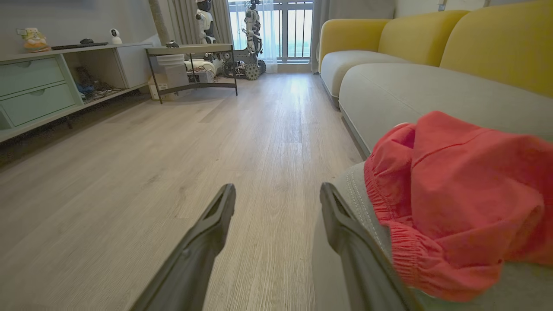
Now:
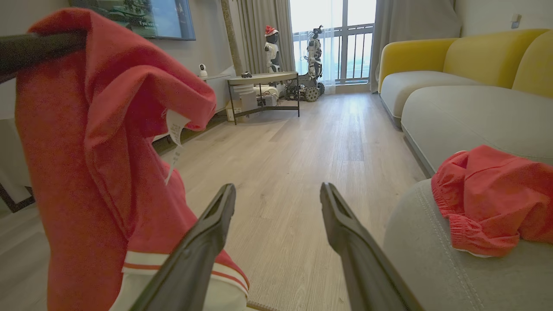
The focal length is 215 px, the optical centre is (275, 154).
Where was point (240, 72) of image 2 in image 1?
[165, 42]
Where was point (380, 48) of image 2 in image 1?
[319, 25]
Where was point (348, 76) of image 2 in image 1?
[290, 54]
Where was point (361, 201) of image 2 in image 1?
[296, 187]
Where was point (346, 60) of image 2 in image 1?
[287, 37]
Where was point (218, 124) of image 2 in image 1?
[139, 103]
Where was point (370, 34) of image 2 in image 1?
[310, 11]
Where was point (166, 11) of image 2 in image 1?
out of view
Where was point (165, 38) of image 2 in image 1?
out of view
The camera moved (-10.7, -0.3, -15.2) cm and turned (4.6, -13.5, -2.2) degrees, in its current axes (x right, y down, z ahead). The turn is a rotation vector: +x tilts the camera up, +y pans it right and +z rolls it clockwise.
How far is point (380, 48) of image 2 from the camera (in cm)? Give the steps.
In image 1: (319, 25)
Lens distortion: small
Without the rotation = (319, 25) rotated by (-4.6, 13.5, 2.2) degrees = (377, 41)
Shift in y = 41 - 48 = -7 px, too small to triangulate
Depth by eye: about 310.6 cm
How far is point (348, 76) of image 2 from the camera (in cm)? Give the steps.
In image 1: (290, 54)
Lens distortion: small
Without the rotation = (290, 54) rotated by (-4.6, 13.5, 2.2) degrees = (345, 72)
Shift in y = 72 - 76 = -4 px, too small to triangulate
Depth by eye: about 360.4 cm
